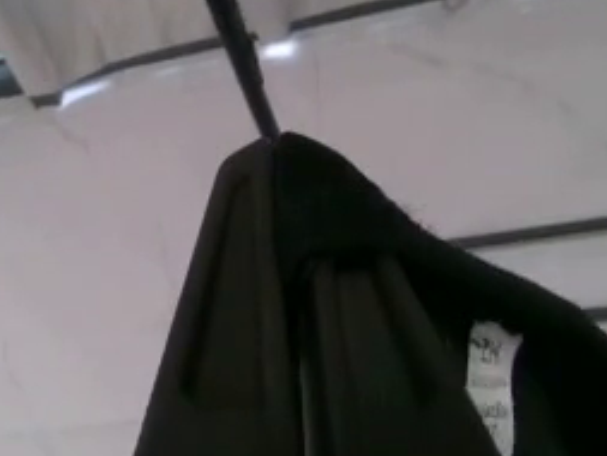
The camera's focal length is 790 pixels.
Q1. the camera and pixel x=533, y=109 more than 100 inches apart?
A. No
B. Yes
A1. A

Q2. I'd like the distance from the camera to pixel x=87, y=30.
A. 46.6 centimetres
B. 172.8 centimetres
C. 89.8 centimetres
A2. B

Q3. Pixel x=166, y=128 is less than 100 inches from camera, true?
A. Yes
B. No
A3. A

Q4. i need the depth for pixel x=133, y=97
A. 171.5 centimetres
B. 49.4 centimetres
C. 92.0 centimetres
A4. A

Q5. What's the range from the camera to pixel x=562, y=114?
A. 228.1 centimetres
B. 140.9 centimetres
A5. B

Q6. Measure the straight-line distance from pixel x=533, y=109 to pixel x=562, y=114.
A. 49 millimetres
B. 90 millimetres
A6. A

